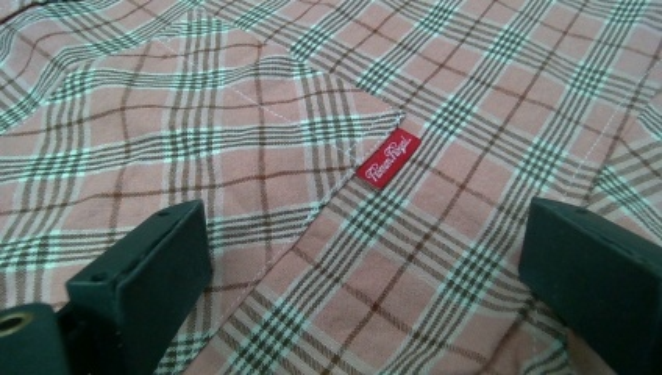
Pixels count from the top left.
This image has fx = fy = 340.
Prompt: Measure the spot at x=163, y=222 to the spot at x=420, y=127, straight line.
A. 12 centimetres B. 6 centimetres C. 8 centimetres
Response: C. 8 centimetres

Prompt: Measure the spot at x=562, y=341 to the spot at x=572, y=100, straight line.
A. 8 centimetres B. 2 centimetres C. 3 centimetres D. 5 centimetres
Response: A. 8 centimetres

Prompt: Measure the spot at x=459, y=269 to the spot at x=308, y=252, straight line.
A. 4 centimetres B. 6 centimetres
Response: A. 4 centimetres

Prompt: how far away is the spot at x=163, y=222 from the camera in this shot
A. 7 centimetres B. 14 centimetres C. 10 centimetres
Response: A. 7 centimetres

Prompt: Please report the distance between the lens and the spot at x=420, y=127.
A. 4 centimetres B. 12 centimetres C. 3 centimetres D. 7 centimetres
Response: B. 12 centimetres

